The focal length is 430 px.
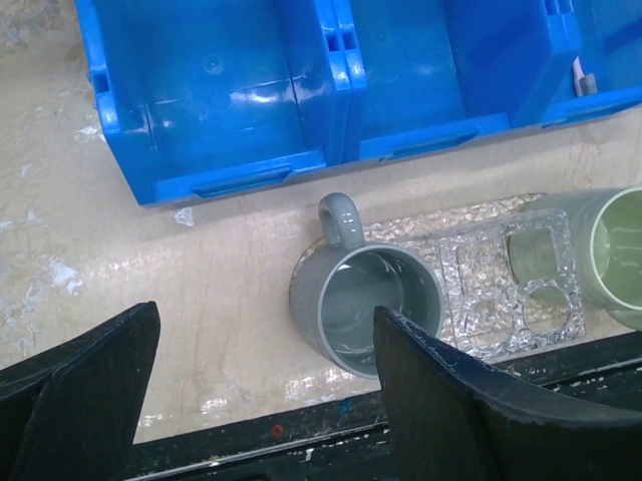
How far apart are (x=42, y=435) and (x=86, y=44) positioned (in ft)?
0.80

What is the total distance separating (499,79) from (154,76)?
28.0cm

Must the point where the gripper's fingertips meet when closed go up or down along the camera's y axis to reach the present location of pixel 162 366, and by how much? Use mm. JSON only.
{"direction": "down", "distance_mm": 80}

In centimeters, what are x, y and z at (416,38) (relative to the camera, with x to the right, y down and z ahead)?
(8.6, -18.3, 39.9)

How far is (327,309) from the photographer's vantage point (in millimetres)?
368

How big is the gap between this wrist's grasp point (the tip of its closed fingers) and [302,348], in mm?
236

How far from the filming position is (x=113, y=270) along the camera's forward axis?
1.127 feet

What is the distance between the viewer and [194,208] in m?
0.36

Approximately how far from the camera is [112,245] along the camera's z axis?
344 mm

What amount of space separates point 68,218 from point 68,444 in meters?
0.31

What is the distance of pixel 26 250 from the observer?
0.33 meters

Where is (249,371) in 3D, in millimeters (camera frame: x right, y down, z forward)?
(-62, 111, 363)

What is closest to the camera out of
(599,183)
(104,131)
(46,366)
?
(46,366)

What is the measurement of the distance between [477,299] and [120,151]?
0.32m

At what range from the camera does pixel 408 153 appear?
1.186ft

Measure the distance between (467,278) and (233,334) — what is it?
215 mm

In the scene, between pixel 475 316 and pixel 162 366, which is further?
pixel 475 316

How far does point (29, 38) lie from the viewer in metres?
0.34

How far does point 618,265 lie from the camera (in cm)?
39.1

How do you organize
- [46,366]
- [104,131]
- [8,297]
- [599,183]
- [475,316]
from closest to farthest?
[46,366] → [104,131] → [8,297] → [475,316] → [599,183]

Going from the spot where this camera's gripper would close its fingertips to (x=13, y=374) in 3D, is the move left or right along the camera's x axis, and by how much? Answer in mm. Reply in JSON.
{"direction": "left", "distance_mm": 42}

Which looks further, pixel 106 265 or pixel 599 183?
pixel 599 183

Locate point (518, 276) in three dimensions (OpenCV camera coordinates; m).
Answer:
(0.175, 0.032, 0.400)

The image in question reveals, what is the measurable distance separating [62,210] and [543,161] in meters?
0.43

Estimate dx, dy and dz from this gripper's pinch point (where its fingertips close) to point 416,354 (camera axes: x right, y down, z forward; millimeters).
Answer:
(41, 1, -46)

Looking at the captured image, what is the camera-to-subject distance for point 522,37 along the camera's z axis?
0.32 m

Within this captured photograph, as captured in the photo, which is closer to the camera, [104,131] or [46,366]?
[46,366]
